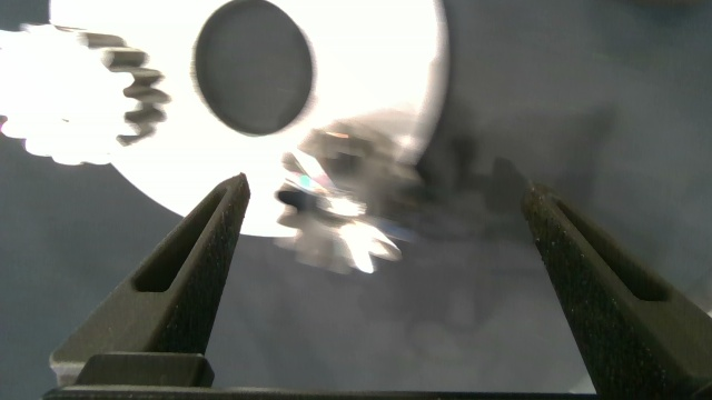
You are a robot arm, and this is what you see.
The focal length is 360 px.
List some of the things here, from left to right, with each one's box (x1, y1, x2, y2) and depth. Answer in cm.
shiny metal gear: [0, 24, 169, 164], 11.9 cm
white ring: [50, 0, 447, 237], 14.1 cm

